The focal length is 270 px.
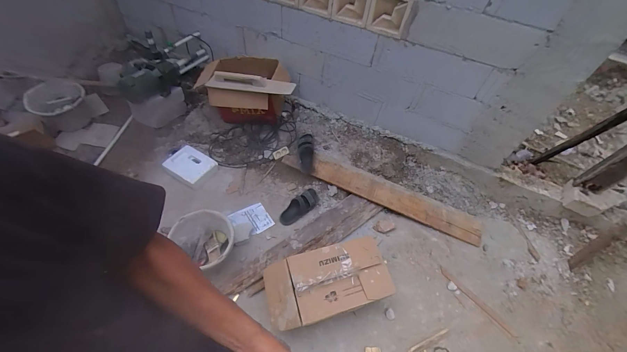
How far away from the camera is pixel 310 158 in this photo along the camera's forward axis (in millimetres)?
1610

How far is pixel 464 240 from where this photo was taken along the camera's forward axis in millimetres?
1536

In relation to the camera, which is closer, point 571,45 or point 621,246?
point 571,45

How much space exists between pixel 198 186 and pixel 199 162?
0.490 ft

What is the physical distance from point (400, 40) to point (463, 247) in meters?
1.18

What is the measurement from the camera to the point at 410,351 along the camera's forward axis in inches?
47.45

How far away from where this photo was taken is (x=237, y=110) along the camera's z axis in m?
1.69

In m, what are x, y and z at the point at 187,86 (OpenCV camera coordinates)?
(-0.960, -0.681, 2.062)

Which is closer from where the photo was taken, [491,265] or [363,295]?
[363,295]

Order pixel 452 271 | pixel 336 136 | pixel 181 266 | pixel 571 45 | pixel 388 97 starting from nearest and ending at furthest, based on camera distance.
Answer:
pixel 181 266 < pixel 571 45 < pixel 452 271 < pixel 388 97 < pixel 336 136

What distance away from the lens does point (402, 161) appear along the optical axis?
177.6cm

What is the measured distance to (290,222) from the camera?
1505mm

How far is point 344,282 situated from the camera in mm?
1138

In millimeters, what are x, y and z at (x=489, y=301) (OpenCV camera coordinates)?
(883, 627, 1350)

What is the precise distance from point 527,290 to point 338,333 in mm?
1009

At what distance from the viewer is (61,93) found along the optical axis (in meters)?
1.69

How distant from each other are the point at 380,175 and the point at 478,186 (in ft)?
2.11

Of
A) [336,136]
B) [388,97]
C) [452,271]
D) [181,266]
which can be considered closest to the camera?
[181,266]

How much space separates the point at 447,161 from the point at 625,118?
83.8 cm

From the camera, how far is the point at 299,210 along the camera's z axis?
1.54m

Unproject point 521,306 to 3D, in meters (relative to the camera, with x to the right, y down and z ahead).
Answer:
(1.035, 0.650, 1.339)

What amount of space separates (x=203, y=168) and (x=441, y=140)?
1476mm

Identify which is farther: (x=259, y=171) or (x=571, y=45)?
(x=259, y=171)
